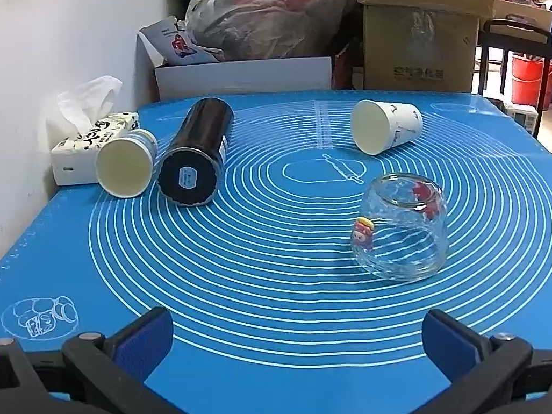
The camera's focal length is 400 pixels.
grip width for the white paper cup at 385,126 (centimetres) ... 6.3
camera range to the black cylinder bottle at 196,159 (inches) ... 15.3
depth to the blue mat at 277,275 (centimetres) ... 32.1
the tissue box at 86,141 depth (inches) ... 17.8
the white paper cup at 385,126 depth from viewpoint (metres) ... 0.471
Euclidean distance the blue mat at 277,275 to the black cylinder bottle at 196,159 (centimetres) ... 15.1
